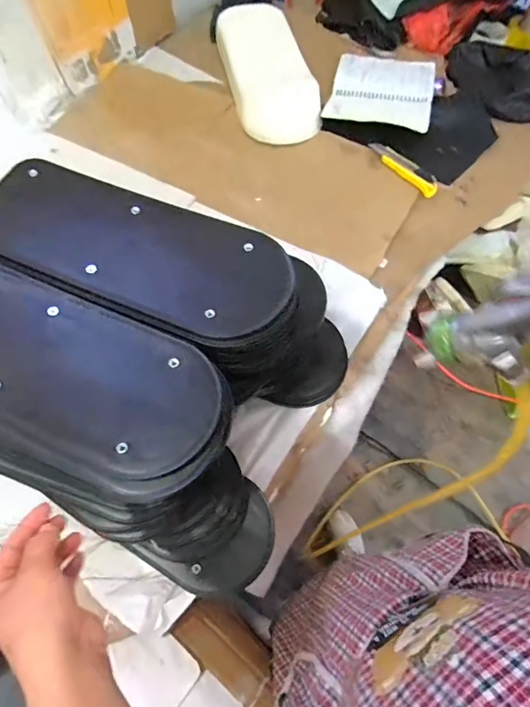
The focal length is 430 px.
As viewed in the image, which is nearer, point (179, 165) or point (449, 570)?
point (449, 570)

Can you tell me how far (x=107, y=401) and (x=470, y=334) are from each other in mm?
350

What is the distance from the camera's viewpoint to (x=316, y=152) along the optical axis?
79.7cm

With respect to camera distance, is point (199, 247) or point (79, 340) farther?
point (199, 247)

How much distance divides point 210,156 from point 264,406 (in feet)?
1.639

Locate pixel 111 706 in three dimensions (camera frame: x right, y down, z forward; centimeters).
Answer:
(-10.1, 23.3, 28.7)

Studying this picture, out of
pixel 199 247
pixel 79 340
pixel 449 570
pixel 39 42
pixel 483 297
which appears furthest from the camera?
pixel 483 297

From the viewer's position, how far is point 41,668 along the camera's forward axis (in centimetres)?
27.5

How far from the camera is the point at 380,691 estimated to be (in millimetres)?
257

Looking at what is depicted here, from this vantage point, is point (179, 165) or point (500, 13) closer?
point (179, 165)

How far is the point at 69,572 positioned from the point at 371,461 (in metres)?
1.082

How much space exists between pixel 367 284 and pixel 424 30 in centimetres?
68.8

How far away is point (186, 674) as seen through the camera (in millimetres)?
573

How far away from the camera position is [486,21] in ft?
3.186

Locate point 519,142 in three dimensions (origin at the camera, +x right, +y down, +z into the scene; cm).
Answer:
(47.6, -39.4, 81.4)

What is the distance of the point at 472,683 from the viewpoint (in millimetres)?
214

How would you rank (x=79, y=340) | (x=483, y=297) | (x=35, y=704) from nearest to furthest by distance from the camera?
(x=35, y=704)
(x=79, y=340)
(x=483, y=297)

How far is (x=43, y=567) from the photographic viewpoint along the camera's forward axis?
30.9 centimetres

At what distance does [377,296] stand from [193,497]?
1.373 ft

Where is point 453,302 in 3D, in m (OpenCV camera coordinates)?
(0.554, -0.151, 1.278)

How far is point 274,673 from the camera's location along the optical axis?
0.591 m

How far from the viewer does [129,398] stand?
1.464 feet

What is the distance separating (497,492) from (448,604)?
115.2cm
